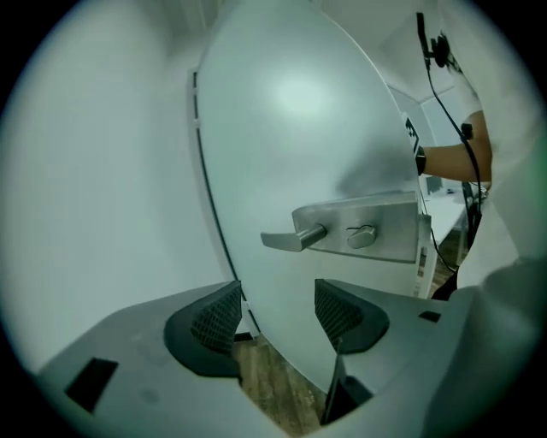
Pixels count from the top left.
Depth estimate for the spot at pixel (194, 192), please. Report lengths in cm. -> Its depth is about 78.2 centimetres.
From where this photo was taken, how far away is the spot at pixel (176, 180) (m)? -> Roughly 0.742 metres.
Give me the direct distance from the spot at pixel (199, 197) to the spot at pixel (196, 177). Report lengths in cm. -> Close to 13.9 centimetres.
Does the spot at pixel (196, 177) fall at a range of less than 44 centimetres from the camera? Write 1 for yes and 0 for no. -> 0
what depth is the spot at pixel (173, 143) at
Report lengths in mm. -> The camera is 710 millimetres from the spot at pixel (173, 143).
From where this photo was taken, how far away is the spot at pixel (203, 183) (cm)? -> Depth: 80.0 centimetres.
